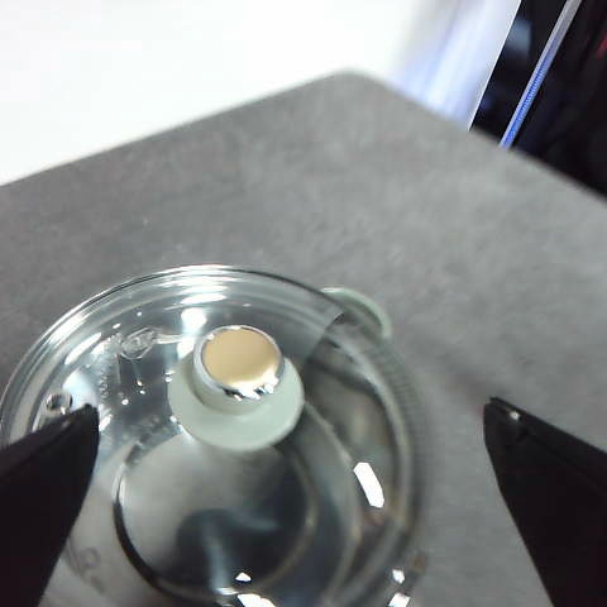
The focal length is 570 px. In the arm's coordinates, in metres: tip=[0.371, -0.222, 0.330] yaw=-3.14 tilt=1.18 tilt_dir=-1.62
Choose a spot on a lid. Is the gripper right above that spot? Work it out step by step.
Lid: pixel (239, 417)
Spot straight below the gripper: below the image
Error right in the image ≈ -0.010 m
Error up in the image ≈ 0.095 m
Image right, in the arm's axes = (cos(yaw), sin(yaw)) = (cos(-3.14), sin(-3.14)) = (-1.000, -0.002)
Image up, in the arm's axes = (-sin(yaw), cos(yaw)) = (0.002, -1.000)
Move = error right * image right + error up * image up = -0.010 * (-1.000, -0.002) + 0.095 * (0.002, -1.000) = (0.010, -0.095) m
New position = tip + move = (0.371, -0.222) + (0.010, -0.095) = (0.381, -0.317) m
Distance to move = sqrt(0.010^2 + (-0.095)^2) = 0.096 m
Lined up (within 0.02 m)? 0.096 >= 0.02, so no
